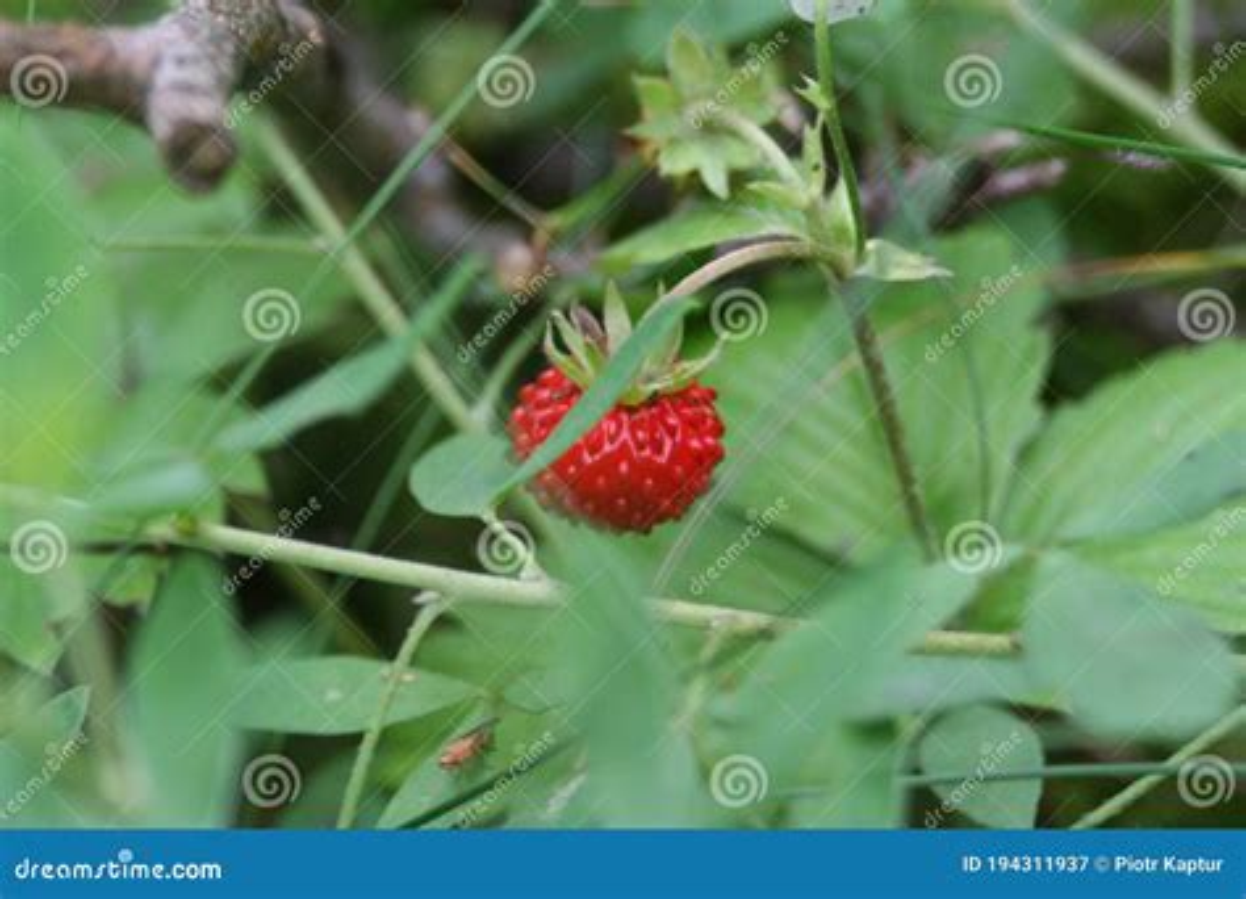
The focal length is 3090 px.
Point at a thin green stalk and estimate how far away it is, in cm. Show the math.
Pixel: (519, 595)
Edge pixels: (148, 532), (1015, 650)
Apparent size = sqrt((1015 - 148)**2 + (650 - 532)**2) = 875 px
Actual size ~ 5.3 cm
Depth = focal length * actual size / apparent size = 3090 * 5.3 / 875 = 18.7 cm
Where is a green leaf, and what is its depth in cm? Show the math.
Pixel: (187, 700)
Edge pixels: (185, 826), (187, 553)
Apparent size = sqrt((187 - 185)**2 + (826 - 553)**2) = 273 px
Actual size ~ 1.4 cm
Depth = focal length * actual size / apparent size = 3090 * 1.4 / 273 = 15.8 cm
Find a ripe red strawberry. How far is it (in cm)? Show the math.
Pixel: (626, 437)
Edge pixels: (548, 340), (690, 506)
Apparent size = sqrt((690 - 548)**2 + (506 - 340)**2) = 218 px
Actual size ~ 1.3 cm
Depth = focal length * actual size / apparent size = 3090 * 1.3 / 218 = 18.4 cm
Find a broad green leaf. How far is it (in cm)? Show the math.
Pixel: (934, 392)
Edge pixels: (721, 490), (1042, 300)
Apparent size = sqrt((1042 - 721)**2 + (490 - 300)**2) = 373 px
Actual size ~ 2.7 cm
Depth = focal length * actual size / apparent size = 3090 * 2.7 / 373 = 22.4 cm
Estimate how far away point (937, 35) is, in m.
0.22
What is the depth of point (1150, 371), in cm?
22.0
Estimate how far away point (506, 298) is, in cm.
22.5
